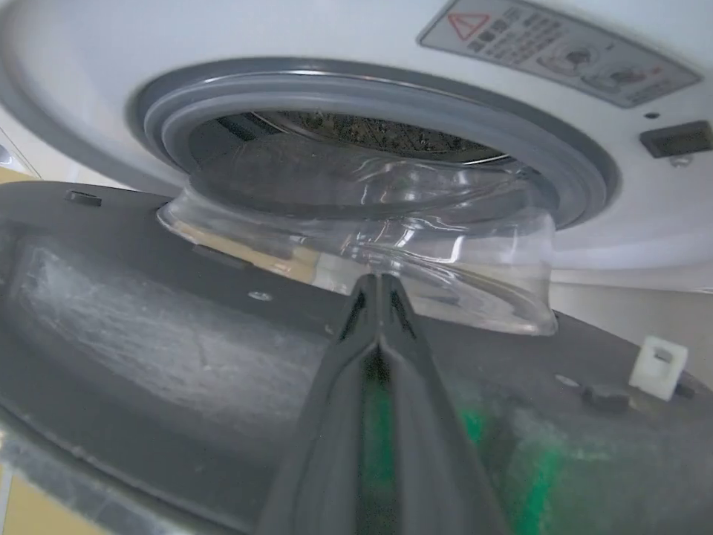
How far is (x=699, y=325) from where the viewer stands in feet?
1.53

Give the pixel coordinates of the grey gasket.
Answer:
(344,85)

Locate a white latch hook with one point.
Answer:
[656,362]

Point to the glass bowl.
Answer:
(417, 246)

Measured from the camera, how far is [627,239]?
270mm

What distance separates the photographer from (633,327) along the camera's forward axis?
52.5 centimetres

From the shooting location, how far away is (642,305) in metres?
0.52
